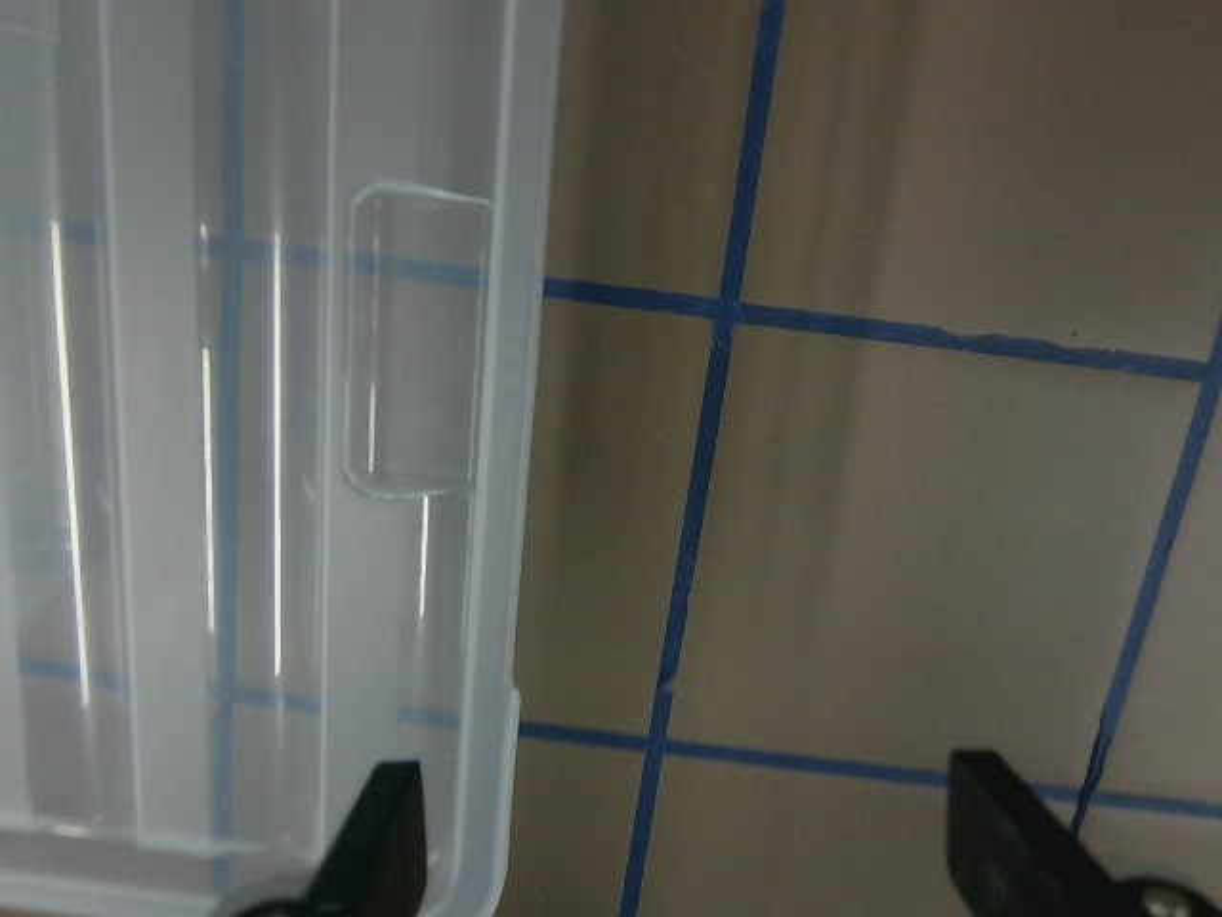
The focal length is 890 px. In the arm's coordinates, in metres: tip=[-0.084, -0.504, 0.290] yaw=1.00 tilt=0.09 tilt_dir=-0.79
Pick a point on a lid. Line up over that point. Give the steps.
Lid: pixel (251, 480)
Where the gripper would land: (651, 458)
Error right in the image ≈ -0.204 m
Error up in the image ≈ -0.008 m
Image right, in the arm's axes = (cos(yaw), sin(yaw)) = (cos(1.00), sin(1.00)) = (0.540, 0.841)
Image up, in the arm's axes = (-sin(yaw), cos(yaw)) = (-0.841, 0.540)
Move = error right × image right + error up × image up = -0.204 × (0.540, 0.841) + (-0.008) × (-0.841, 0.540) = (-0.103, -0.176) m
Target = tip + move = (-0.084, -0.504) + (-0.103, -0.176) = (-0.187, -0.680) m
Distance to move = √((-0.103)² + (-0.176)²) = 0.204 m
Lined up before moving (within 0.02 m)? 0.204 ≥ 0.02, so no
